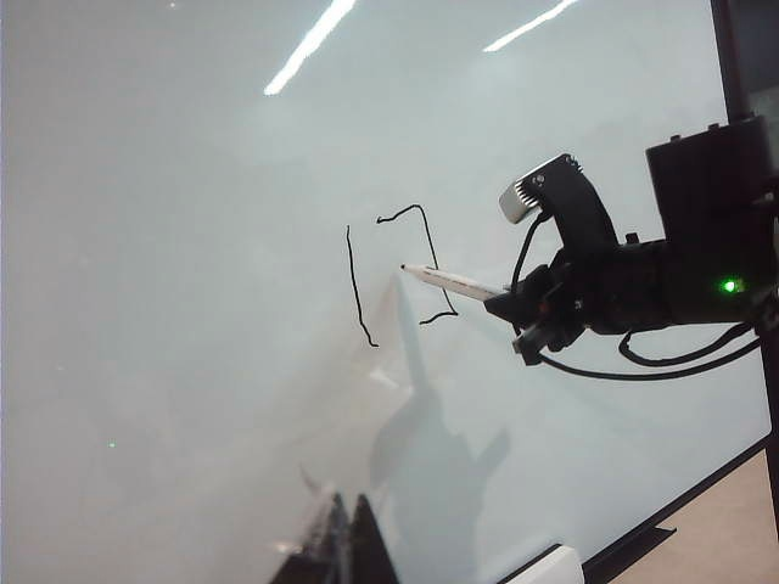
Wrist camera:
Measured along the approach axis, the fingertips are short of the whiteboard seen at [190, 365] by 30.8 cm.
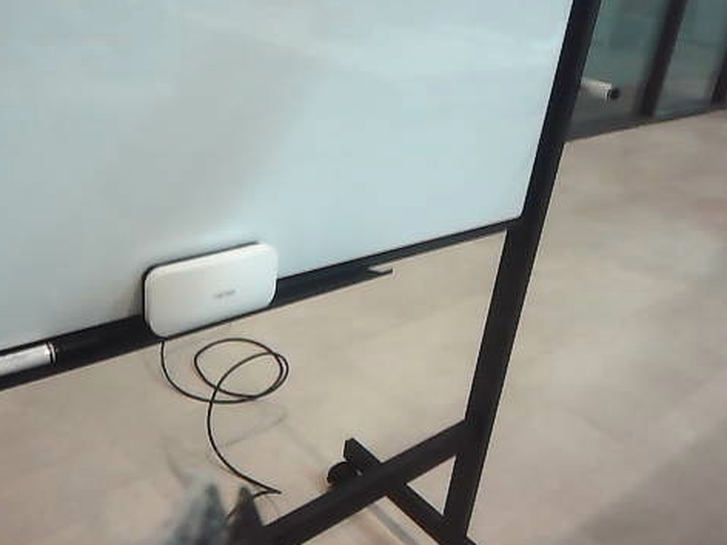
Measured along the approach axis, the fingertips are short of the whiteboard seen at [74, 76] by 41.8 cm.
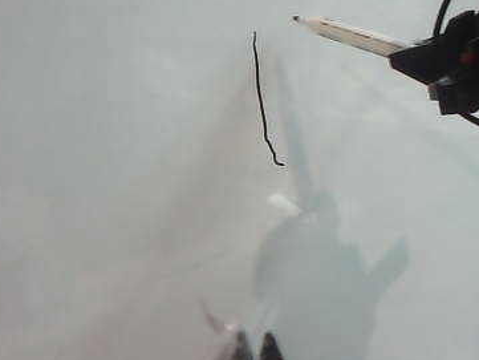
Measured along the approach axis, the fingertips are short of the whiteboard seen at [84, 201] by 30.4 cm.
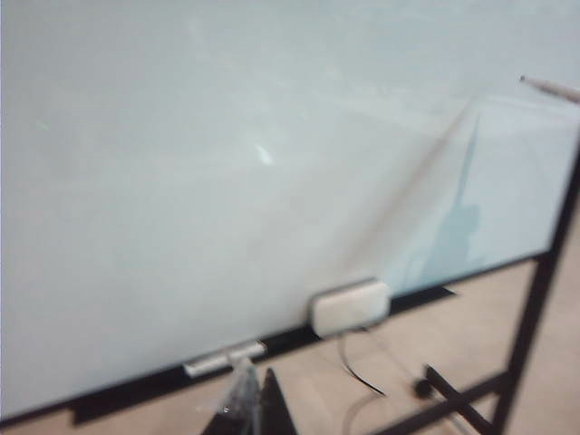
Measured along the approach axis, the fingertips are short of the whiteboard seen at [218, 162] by 36.7 cm.
